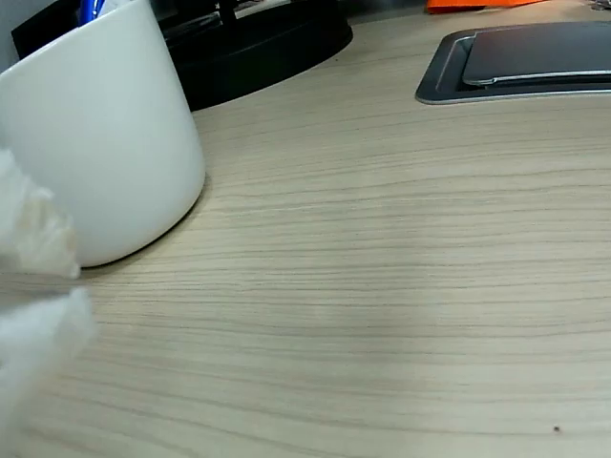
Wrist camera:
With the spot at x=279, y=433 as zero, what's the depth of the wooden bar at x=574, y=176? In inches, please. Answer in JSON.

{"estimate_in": null}

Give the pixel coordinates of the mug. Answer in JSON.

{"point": [105, 134]}

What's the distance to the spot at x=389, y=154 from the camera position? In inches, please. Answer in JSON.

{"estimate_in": 8.1}

